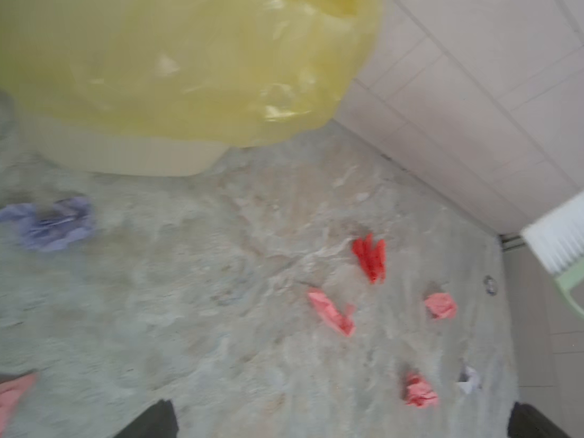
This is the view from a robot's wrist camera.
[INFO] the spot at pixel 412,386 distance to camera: 0.488 m.
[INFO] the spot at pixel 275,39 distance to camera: 0.191 m.
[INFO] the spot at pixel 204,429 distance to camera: 0.354 m.
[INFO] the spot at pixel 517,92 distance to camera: 0.508 m.
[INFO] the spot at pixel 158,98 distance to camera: 0.201 m.
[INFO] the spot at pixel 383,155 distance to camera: 0.637 m.
